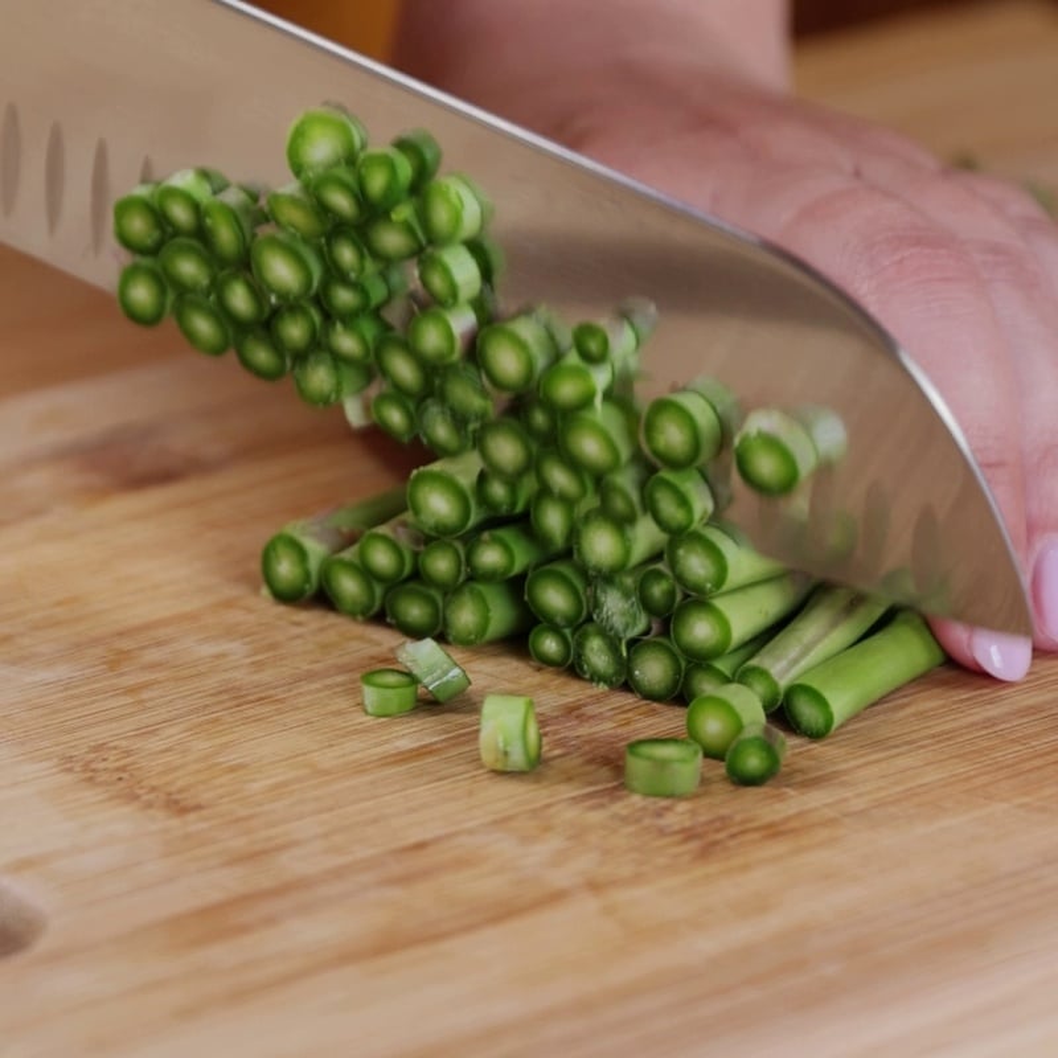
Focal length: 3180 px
- Euclidean distance the round asparagus piece at [508, 733] to the trimmed asparagus stem at [861, 675]: 5.6 centimetres
- Euclidean distance pixel [517, 844] to pixel [611, 655]: 4.8 centimetres
- Euclidean distance pixel [187, 474] to pixel [963, 773]: 16.7 centimetres
